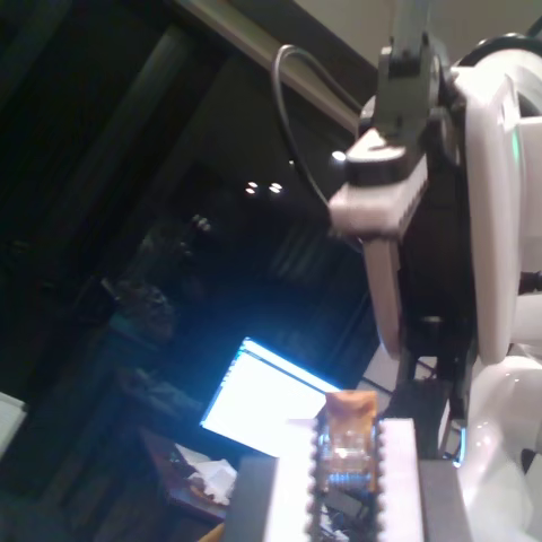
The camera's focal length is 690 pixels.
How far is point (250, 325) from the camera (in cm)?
314.8
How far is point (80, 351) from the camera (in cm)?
285.1
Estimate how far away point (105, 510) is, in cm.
225.0
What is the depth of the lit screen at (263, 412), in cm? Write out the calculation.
Physical span ~ 29.1 cm
Endpoints: (246, 445), (291, 363)
Apparent span = sqrt((291 - 246)**2 + (445 - 363)**2) = 94 px
Distance from the camera = focal length * physical span / apparent span = 690 * 29.1 / 94 = 213.6 cm
